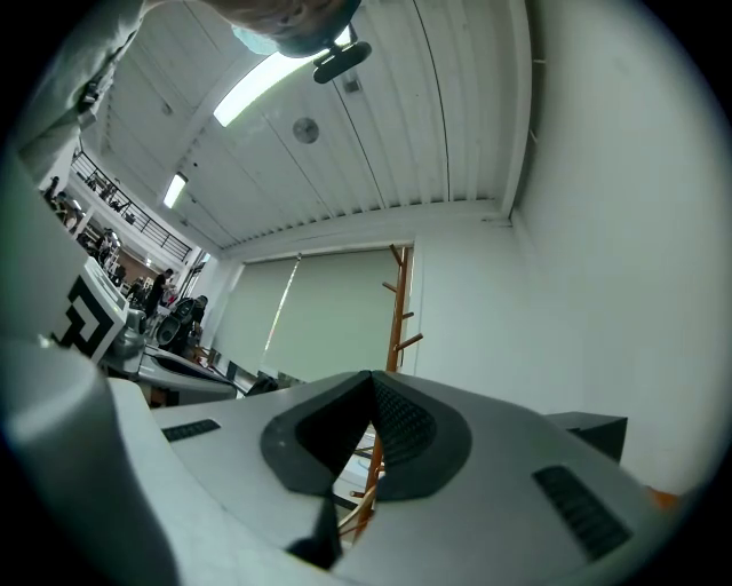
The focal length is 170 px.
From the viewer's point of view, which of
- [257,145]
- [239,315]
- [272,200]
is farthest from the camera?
[239,315]

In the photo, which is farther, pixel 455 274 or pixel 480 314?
pixel 455 274

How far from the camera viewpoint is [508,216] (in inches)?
54.91

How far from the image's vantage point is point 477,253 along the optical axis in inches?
55.13

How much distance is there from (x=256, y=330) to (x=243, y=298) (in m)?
0.931

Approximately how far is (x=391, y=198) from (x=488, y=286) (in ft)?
4.439

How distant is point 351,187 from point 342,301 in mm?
1294

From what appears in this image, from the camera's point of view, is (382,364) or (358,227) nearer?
(382,364)

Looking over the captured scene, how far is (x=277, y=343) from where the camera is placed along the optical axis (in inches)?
79.31

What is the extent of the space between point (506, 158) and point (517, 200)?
45.5 centimetres

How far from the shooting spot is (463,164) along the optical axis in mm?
1260

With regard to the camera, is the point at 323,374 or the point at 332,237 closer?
the point at 323,374

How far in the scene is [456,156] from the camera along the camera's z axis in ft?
3.976

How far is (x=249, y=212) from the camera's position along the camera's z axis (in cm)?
230.4

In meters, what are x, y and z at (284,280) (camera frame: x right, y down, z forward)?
(-1.326, -0.112, 2.480)

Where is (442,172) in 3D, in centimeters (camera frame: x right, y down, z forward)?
(67.8, -110.4, 139.2)

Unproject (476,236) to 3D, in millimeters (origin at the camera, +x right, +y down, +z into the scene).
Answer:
(1017, -500, 1475)

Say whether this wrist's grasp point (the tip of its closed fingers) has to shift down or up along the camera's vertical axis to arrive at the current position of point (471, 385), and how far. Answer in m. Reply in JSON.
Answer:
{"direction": "down", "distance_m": 0.613}

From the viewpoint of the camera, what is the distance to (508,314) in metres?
1.099

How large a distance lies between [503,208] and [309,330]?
8.015ft

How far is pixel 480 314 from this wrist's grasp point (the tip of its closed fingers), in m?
1.377

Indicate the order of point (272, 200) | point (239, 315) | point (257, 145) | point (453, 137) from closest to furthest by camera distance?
point (453, 137), point (257, 145), point (272, 200), point (239, 315)

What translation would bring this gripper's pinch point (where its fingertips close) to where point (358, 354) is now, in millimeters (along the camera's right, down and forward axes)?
(-111, 588, 1502)

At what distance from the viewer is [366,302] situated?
71.55 inches

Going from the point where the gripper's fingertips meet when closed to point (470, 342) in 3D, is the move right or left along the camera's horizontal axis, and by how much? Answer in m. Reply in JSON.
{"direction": "right", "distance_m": 0.732}

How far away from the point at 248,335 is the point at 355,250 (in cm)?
209.0

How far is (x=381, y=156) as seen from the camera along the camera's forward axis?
138.0cm
